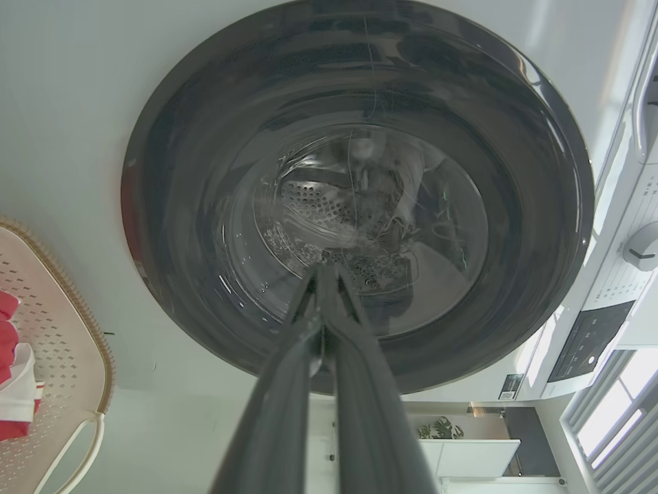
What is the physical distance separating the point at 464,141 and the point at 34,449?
1.908ft

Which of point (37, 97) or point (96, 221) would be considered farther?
point (96, 221)

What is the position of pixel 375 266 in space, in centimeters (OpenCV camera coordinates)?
(6.3, 2.7, 45.1)

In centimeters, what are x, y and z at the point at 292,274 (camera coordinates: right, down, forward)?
(-5.0, 3.9, 47.0)

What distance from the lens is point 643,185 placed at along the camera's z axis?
0.333 metres

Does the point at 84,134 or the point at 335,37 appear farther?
the point at 84,134

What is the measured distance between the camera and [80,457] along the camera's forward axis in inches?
14.66

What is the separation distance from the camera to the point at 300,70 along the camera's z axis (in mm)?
285

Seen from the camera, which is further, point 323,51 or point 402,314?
point 402,314

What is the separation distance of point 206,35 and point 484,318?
40.6 centimetres

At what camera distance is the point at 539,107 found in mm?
264

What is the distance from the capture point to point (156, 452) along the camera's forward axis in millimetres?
767

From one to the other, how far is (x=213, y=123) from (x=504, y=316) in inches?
14.67

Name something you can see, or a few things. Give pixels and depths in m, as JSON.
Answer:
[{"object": "basket", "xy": [54, 323], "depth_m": 0.405}]

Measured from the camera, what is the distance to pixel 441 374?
0.460 meters

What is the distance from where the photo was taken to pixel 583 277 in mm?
396

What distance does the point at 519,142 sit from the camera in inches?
11.22

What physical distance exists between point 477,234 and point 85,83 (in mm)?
411
